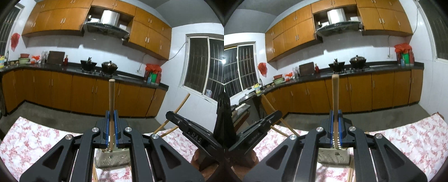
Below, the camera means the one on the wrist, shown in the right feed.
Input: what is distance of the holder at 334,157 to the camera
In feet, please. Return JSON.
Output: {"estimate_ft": 0.7}
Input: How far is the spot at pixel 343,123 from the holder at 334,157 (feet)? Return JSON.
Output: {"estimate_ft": 0.7}
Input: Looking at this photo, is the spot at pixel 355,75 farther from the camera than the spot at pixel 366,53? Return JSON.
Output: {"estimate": false}
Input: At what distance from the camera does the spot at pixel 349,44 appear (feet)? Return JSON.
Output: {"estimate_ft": 5.4}
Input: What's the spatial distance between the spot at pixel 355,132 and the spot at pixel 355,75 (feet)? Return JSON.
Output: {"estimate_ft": 4.3}
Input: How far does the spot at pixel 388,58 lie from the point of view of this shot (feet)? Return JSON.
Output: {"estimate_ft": 5.1}
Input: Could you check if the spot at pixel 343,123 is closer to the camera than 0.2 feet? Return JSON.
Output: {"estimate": false}
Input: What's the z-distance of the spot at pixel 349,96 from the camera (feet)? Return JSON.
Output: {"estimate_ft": 4.7}
